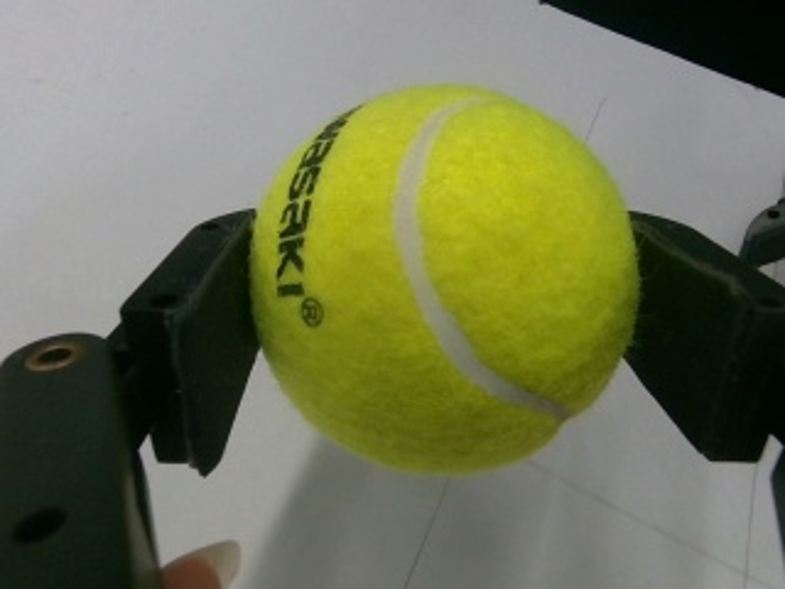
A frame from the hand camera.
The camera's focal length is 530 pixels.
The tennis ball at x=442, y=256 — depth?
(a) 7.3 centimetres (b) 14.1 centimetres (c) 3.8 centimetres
(a)
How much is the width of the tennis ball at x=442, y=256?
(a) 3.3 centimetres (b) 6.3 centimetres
(b)
